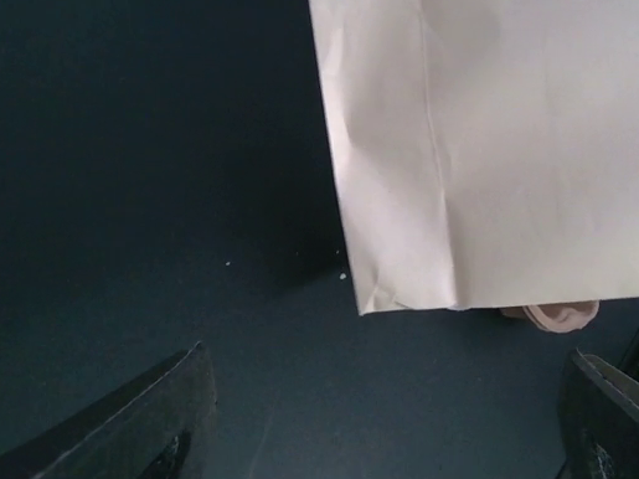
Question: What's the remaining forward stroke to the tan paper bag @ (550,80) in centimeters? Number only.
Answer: 12.7

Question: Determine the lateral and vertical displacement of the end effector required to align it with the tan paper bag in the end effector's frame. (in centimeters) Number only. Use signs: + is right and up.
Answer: [6.4, 3.4]

